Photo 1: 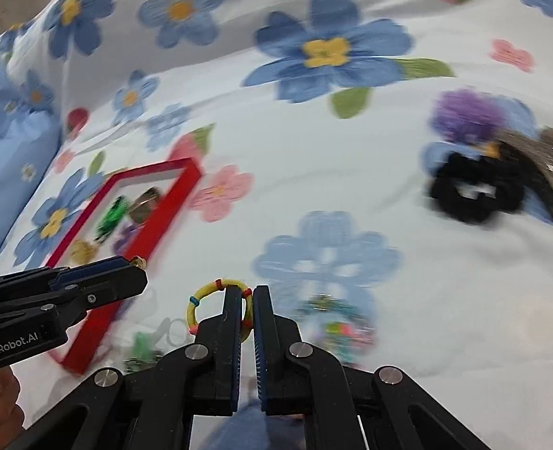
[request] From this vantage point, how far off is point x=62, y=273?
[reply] 15.4 centimeters
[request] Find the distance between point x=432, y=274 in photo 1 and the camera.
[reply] 17.8 centimeters
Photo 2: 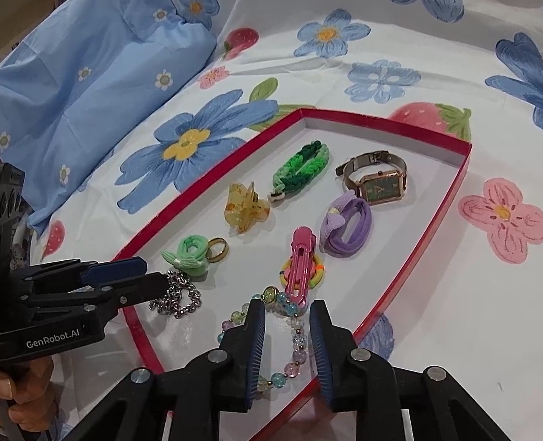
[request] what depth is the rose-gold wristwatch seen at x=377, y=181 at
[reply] 18.1 centimeters
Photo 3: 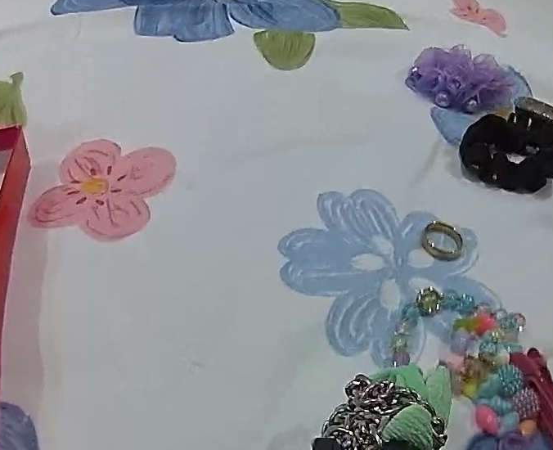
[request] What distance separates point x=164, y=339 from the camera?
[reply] 20.3 centimeters
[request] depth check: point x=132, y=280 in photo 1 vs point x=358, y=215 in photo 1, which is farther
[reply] point x=358, y=215 in photo 1
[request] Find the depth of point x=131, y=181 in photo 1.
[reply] 43.3 centimeters
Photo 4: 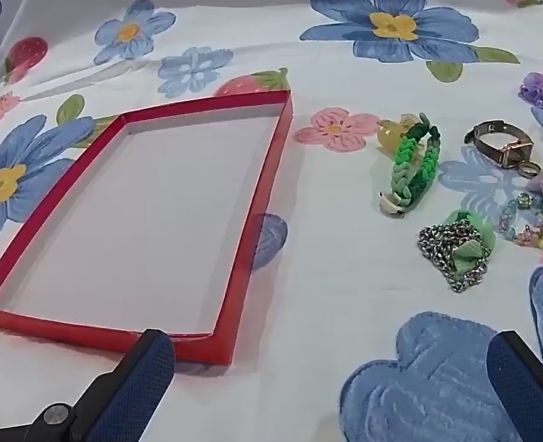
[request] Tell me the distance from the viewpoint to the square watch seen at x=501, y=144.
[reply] 30.0 centimeters
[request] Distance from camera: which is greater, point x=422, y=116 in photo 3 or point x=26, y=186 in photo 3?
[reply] point x=422, y=116 in photo 3
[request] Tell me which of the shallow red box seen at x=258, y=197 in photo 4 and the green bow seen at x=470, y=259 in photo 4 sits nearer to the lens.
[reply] the green bow
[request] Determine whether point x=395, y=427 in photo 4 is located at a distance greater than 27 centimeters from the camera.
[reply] no
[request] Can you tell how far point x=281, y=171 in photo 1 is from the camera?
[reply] 29.9 centimeters
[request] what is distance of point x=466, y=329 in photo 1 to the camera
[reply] 14.5 centimeters
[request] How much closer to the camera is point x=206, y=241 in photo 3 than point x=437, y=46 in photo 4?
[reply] 22.7 centimeters
